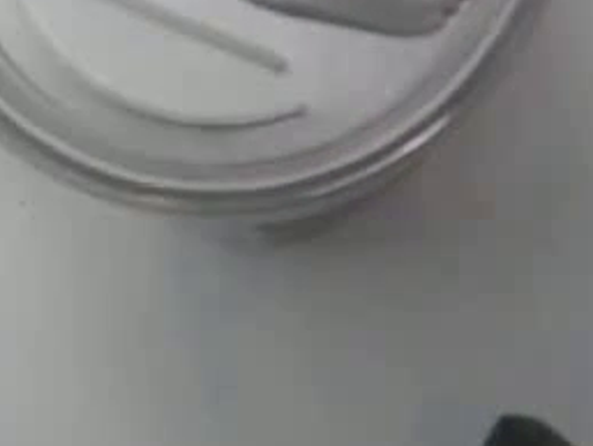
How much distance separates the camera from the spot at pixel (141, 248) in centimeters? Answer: 23.9
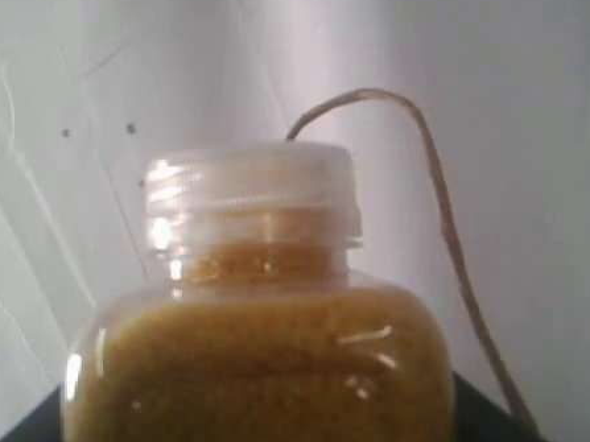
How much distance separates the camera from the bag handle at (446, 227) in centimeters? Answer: 39.6
